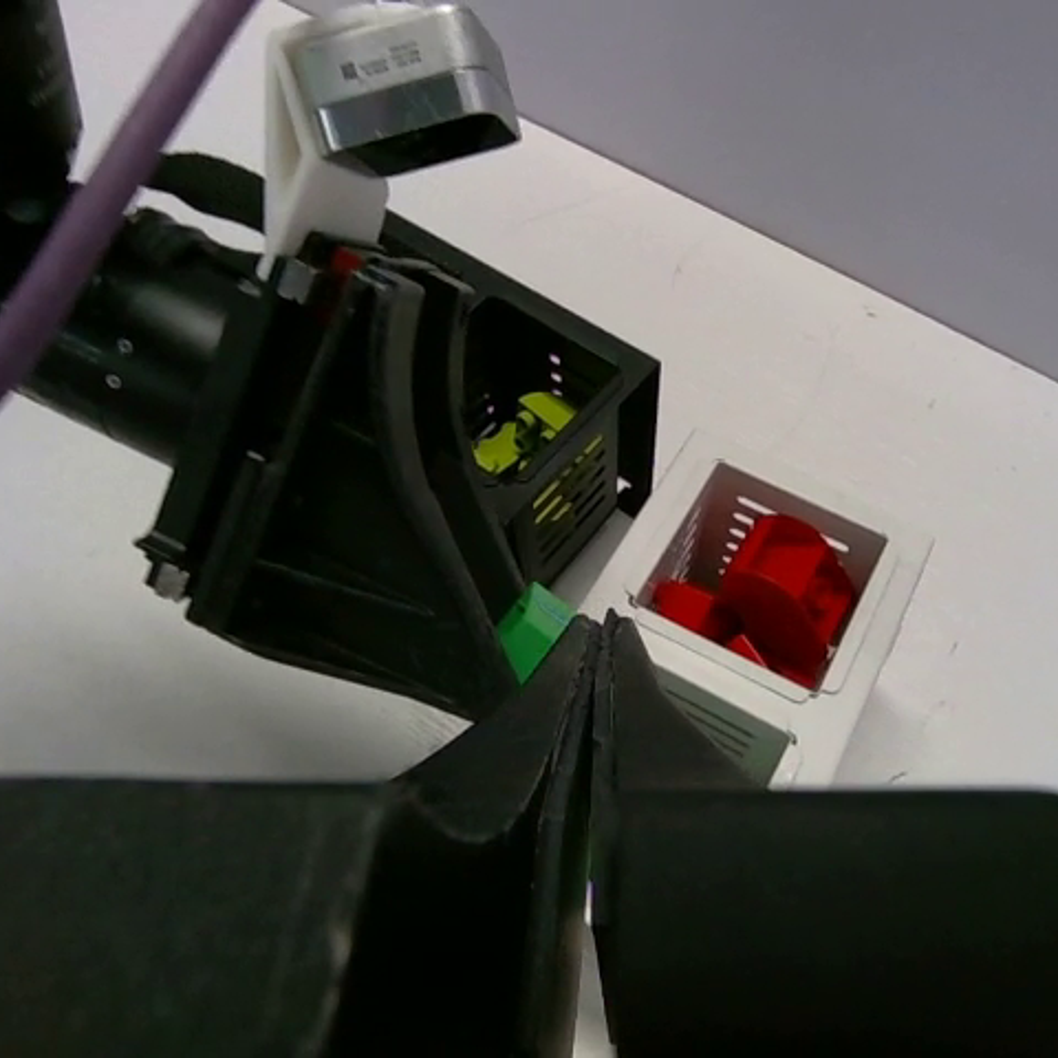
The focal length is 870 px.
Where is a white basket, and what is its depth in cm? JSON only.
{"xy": [787, 728], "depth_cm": 29.6}
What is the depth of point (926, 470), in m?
0.514
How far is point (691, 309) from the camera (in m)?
0.576
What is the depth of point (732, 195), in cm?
60.7
